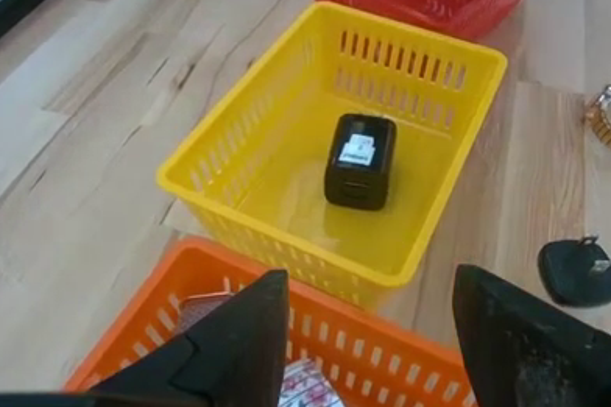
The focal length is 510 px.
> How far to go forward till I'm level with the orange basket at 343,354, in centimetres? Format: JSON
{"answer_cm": 6.1}
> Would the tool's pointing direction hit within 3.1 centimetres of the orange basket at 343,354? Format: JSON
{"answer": false}
